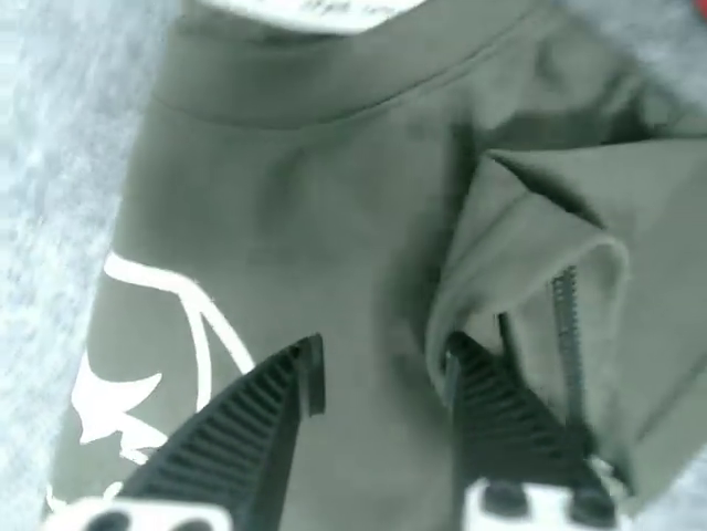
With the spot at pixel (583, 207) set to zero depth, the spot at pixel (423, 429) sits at 3.8 cm.
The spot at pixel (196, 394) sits 17.0 cm from the camera.
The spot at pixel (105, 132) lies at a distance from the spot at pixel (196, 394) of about 8.9 cm.
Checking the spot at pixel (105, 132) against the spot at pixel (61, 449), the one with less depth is the spot at pixel (105, 132).
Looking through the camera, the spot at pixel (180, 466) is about 8.6 cm away.
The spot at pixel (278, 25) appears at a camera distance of 14.4 cm.
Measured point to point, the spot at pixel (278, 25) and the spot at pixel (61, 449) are 16.2 cm apart.
